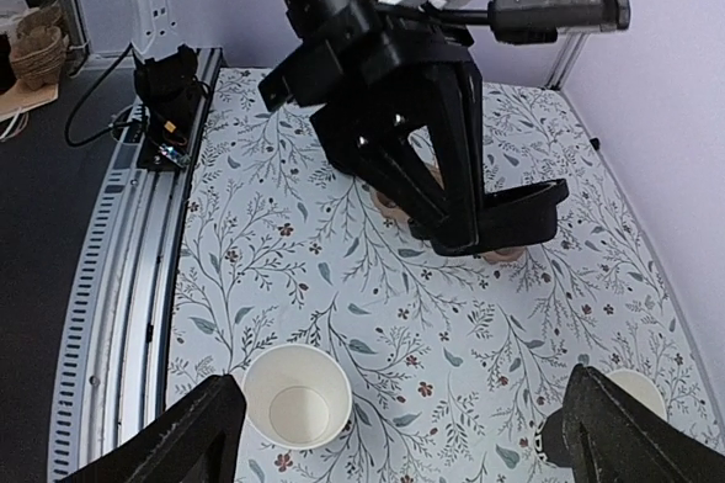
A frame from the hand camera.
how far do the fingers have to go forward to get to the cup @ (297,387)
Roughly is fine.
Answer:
The forward distance from the fingertips along the approach axis to the cup @ (297,387) is 8 in.
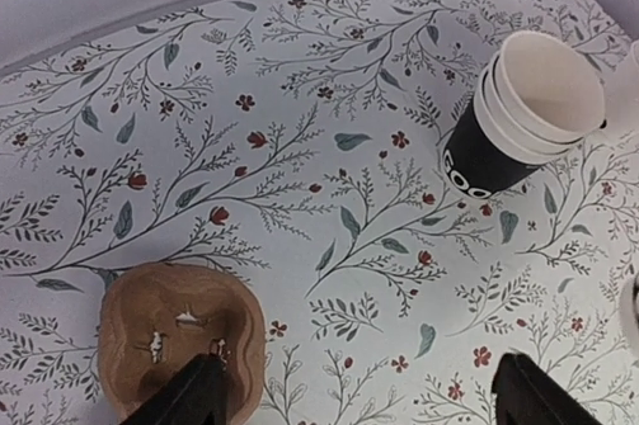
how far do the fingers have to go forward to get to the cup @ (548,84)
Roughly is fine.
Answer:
The forward distance from the fingertips along the approach axis to the cup @ (548,84) is 9 in.
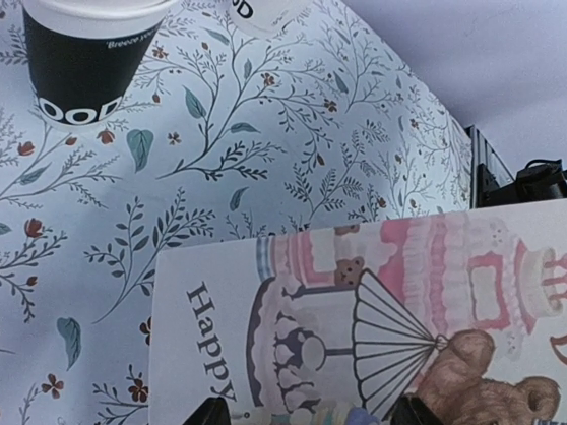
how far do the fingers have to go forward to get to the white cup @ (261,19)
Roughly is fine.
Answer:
The forward distance from the fingertips along the approach axis to the white cup @ (261,19) is 11 in.
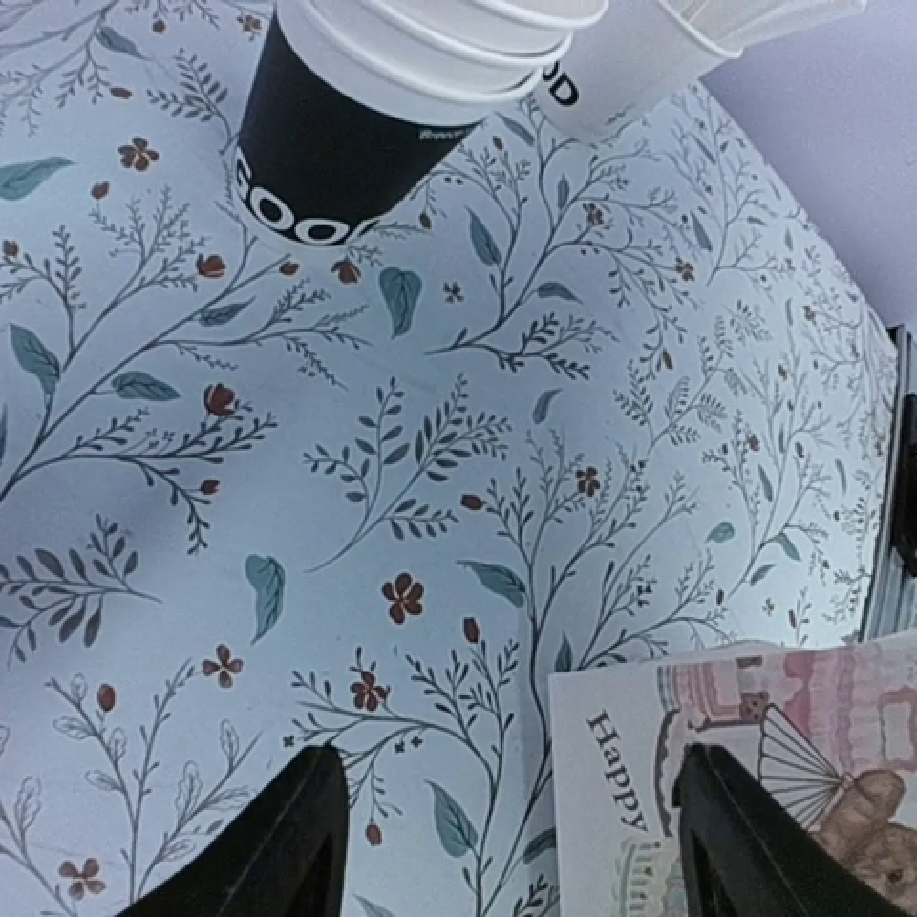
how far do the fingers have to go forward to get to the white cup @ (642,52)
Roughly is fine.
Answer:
The forward distance from the fingertips along the approach axis to the white cup @ (642,52) is 12 in.
